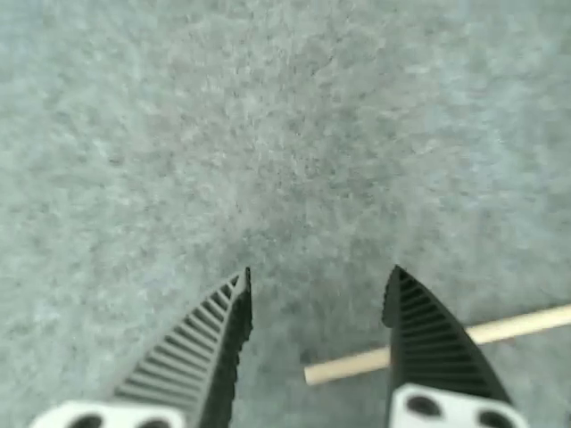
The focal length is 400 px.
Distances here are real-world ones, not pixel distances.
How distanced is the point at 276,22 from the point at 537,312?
0.152m

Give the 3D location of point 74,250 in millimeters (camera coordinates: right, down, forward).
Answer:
(-78, 13, 151)

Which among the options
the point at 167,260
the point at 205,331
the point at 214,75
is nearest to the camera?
the point at 205,331

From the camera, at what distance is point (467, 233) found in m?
0.148

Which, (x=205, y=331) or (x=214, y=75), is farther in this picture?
(x=214, y=75)

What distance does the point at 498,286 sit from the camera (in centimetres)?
14.2

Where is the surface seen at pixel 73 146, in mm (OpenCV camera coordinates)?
(-84, -27, 162)

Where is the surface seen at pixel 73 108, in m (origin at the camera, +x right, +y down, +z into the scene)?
(-0.087, -0.044, 0.167)

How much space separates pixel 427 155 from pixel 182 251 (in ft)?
0.330

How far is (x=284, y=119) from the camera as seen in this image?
16.3 cm

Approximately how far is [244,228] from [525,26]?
0.146 m

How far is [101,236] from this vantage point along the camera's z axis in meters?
0.152

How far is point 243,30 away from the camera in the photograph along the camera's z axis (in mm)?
174

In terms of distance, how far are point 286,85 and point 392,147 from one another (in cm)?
5.0

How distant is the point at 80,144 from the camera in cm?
16.3

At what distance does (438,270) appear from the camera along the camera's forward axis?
0.144 metres

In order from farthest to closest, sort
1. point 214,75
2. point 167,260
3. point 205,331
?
point 214,75 → point 167,260 → point 205,331

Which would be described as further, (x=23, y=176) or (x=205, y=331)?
(x=23, y=176)

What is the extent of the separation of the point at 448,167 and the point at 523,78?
2.02 inches

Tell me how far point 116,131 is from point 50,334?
8.0 centimetres

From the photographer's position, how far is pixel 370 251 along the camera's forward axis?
0.147 meters

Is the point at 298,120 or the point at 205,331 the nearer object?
the point at 205,331

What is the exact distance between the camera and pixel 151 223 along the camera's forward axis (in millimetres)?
153
